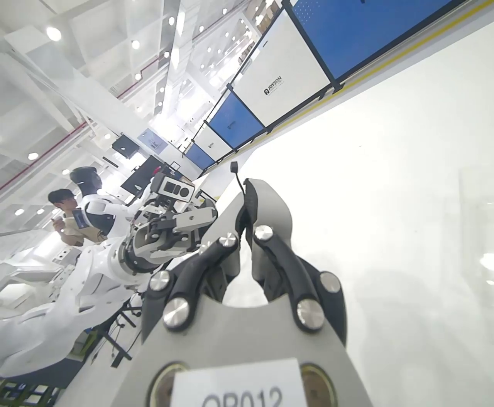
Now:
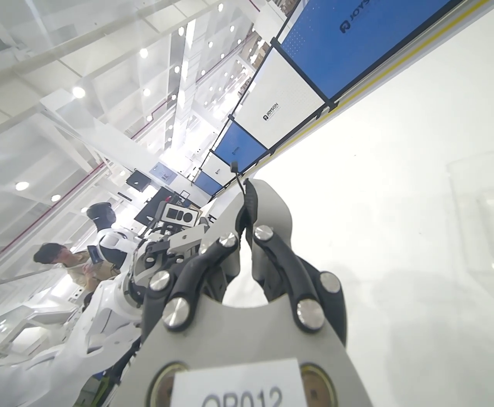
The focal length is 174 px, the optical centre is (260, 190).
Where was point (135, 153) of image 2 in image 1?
[122, 116]
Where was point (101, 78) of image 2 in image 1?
[83, 22]
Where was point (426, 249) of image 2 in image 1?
[420, 249]
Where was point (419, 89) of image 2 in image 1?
[437, 83]
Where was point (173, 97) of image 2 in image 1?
[166, 54]
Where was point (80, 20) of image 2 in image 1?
out of view
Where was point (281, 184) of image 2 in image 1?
[279, 166]
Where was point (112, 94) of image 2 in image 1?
[95, 42]
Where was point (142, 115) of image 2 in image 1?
[129, 72]
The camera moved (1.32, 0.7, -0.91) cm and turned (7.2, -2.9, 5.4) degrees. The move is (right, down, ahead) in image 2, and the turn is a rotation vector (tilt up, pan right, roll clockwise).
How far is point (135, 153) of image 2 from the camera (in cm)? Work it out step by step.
In image 1: (122, 116)
Lens distortion: small
Without the rotation = (122, 116) rotated by (-7.2, 2.9, -5.4) degrees = (136, 155)
Parallax in y = 155 − 153 = 2 px, too small to triangulate
Depth by eye ≈ 305.5 cm
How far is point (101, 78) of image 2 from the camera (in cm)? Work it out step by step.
In image 1: (83, 22)
Lens distortion: small
Without the rotation = (83, 22) rotated by (-7.2, 2.9, -5.4) degrees = (103, 80)
Parallax in x = 103 − 101 = 2 px, too small to triangulate
Depth by eye ≈ 295.8 cm
